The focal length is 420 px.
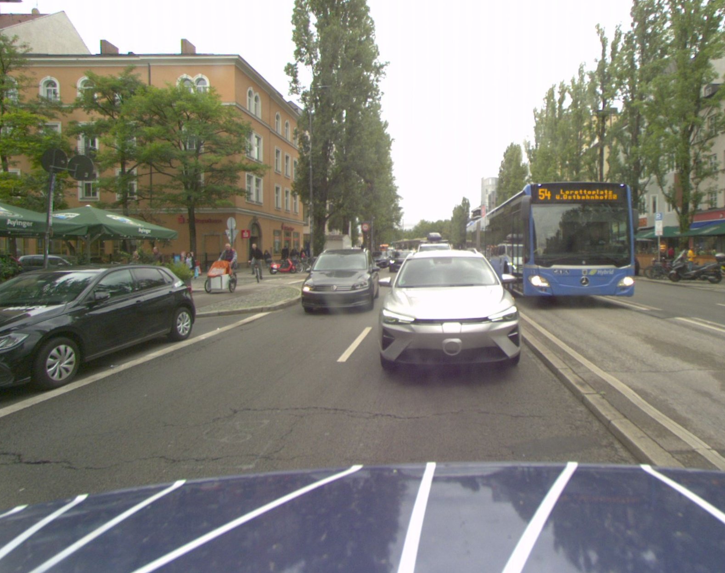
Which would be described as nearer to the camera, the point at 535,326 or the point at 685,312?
the point at 535,326

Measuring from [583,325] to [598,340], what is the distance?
124cm

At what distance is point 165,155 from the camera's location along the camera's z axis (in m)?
27.2

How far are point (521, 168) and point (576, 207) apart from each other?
237 ft

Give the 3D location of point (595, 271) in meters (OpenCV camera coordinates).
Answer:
(5.46, -0.34, 8.98)

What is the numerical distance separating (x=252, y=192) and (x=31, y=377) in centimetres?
3413

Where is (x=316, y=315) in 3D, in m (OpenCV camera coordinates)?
(-1.07, 0.72, 11.35)

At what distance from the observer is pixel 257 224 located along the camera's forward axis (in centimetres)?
3890

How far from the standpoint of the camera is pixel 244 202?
36148 millimetres

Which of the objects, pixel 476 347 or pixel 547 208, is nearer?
pixel 476 347

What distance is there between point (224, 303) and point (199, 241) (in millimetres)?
23665

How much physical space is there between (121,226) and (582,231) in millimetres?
13655

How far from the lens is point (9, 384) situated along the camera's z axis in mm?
5316

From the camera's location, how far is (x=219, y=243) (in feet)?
117

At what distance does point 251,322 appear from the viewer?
10.7 m

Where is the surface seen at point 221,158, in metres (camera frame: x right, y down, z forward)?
(-8.70, -8.28, 28.24)

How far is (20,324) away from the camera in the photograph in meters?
5.73

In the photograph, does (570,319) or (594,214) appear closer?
(570,319)

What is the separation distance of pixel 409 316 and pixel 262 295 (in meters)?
11.7

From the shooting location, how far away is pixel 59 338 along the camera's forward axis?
18.9 ft

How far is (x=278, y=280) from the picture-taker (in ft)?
77.4

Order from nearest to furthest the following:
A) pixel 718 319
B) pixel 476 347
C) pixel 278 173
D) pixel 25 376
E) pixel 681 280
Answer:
pixel 476 347
pixel 25 376
pixel 718 319
pixel 681 280
pixel 278 173

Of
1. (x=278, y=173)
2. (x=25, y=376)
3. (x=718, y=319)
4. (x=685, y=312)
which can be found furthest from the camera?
(x=278, y=173)
